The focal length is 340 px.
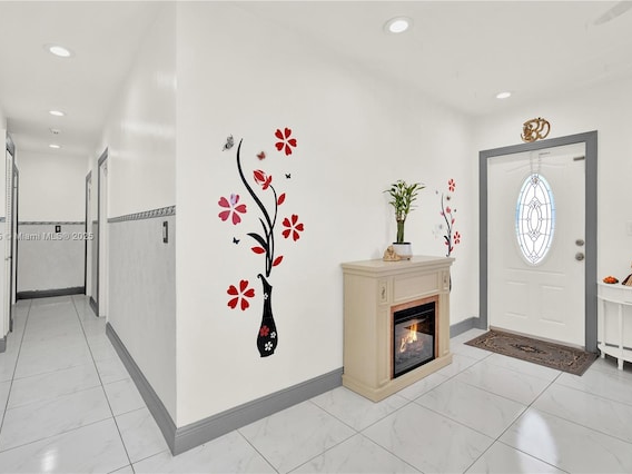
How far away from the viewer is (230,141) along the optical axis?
81.9 inches

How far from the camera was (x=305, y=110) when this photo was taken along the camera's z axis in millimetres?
2501

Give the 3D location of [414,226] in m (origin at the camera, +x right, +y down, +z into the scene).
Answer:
(1.00, -0.11, 3.50)

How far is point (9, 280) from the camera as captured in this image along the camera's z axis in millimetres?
3939

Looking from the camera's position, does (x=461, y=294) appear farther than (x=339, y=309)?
Yes

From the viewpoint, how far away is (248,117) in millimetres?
2180

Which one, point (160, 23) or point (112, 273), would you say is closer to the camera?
point (160, 23)

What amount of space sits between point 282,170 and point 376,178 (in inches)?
41.2

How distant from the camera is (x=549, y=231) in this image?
3.77 meters

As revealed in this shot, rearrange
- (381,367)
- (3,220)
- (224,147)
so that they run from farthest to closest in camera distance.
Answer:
(3,220) → (381,367) → (224,147)

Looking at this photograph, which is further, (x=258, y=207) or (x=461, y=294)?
(x=461, y=294)

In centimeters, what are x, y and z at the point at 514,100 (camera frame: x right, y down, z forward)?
(217, -149, 381)

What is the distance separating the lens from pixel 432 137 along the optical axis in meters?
3.70

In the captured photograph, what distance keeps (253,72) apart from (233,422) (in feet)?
7.21

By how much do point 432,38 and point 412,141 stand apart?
1.04m

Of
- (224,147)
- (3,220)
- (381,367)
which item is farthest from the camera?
(3,220)

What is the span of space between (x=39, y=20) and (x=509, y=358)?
15.4 ft

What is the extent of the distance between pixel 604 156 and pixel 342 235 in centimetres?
277

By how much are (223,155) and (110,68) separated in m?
1.80

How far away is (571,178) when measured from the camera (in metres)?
3.62

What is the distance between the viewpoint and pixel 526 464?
183 centimetres

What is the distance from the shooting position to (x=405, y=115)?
3.37 m

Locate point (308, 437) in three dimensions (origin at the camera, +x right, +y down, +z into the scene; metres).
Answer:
(-0.04, 1.19, 2.02)
